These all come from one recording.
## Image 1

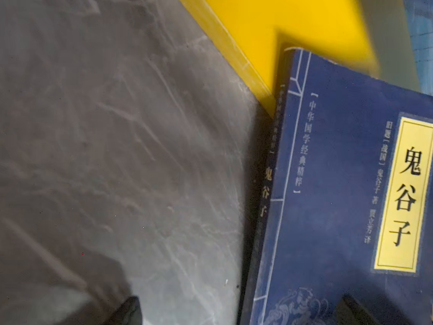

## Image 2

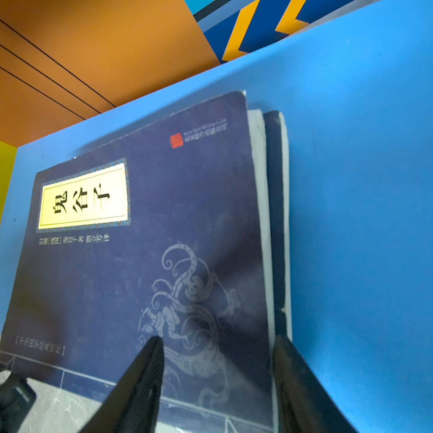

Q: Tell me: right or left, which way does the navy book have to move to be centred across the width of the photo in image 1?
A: left
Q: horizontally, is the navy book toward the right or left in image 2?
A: left
